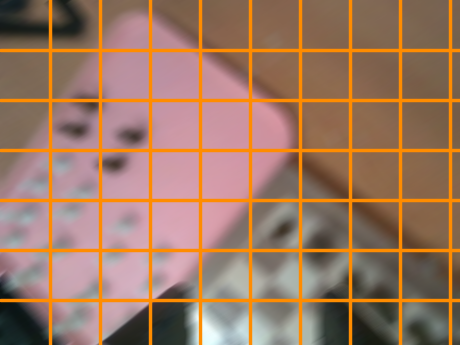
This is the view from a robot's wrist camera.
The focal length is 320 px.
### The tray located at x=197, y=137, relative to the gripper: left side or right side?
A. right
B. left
B

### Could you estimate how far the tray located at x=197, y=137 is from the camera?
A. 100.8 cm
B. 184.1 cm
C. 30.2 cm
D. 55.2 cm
C

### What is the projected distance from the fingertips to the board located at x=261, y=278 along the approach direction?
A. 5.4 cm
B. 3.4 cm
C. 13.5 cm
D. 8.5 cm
C

